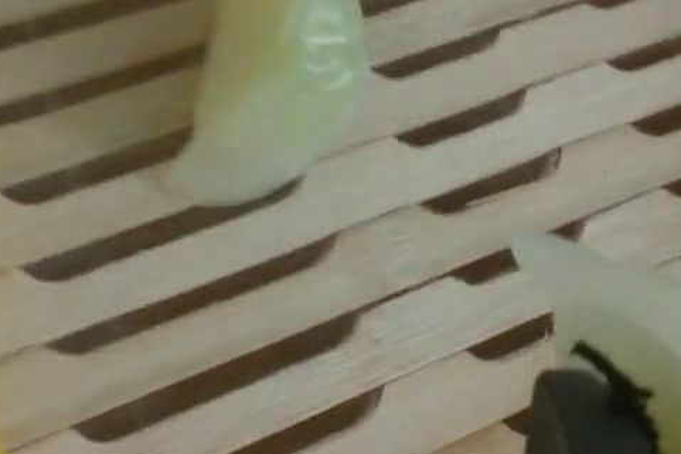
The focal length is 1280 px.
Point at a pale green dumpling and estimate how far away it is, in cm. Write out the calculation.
Location: (286, 70)
Edge pixels: (209, 45), (366, 82)
Apparent size = sqrt((366 - 209)^2 + (82 - 45)^2) = 161 px
True size: about 2.9 cm
Depth = focal length * true size / apparent size = 1280 * 2.9 / 161 = 23.1 cm
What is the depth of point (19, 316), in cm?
20.5
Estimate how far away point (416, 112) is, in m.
0.24
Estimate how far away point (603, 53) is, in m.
0.26
